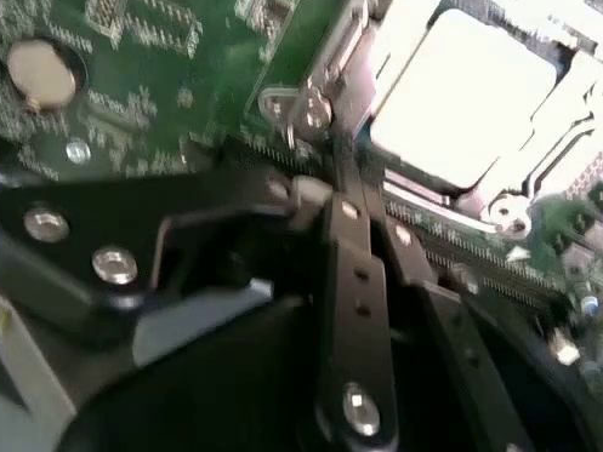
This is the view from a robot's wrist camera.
Distance (the cpu cover at (586,113), the spot at (90,149)) = 15.7 cm
range to the spot at (90,149) = 16.2 cm
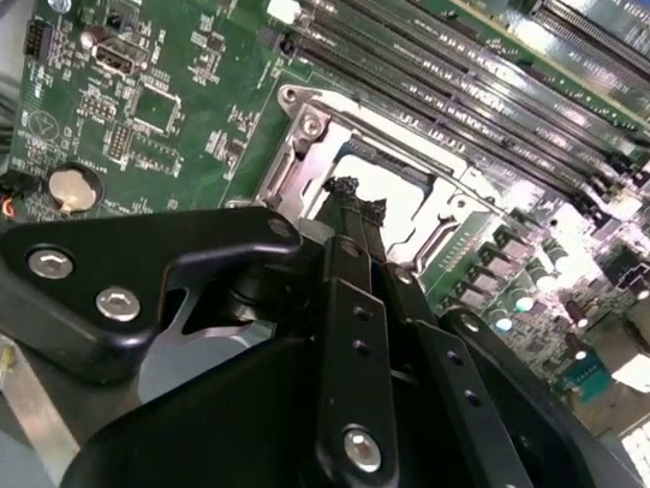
Distance (the spot at (27,406), the spot at (22,188)) = 15.9 cm
range to the spot at (375,137) = 18.7 cm
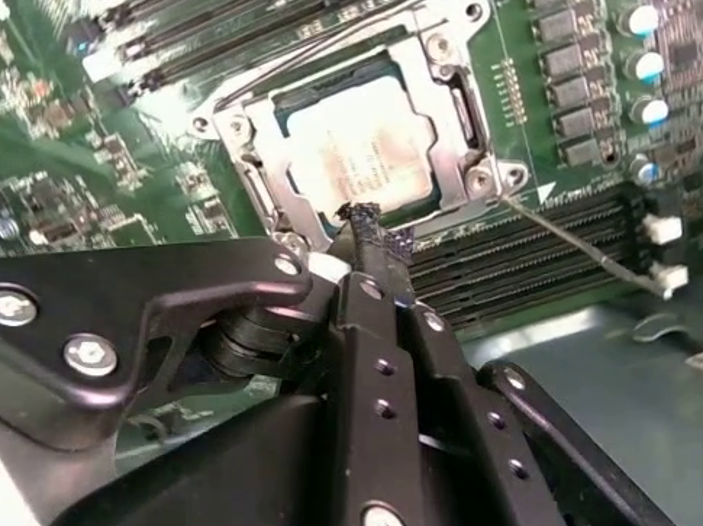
Distance (the spot at (361,135), the cpu cover at (441,51)) = 3.5 cm
range to the spot at (44,426) = 6.5 cm
